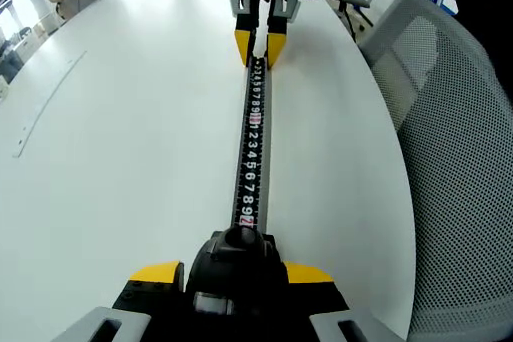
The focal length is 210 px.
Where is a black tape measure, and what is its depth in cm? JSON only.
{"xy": [252, 190], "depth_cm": 17.7}
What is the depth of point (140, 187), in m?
0.191
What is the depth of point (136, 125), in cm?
22.7
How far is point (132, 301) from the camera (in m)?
0.066
